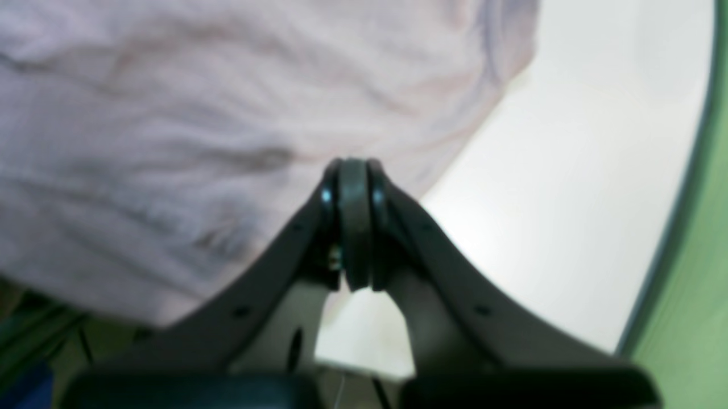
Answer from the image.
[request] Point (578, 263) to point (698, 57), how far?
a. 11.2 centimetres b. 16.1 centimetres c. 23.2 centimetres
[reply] b
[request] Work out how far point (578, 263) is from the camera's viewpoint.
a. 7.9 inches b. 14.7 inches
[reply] a
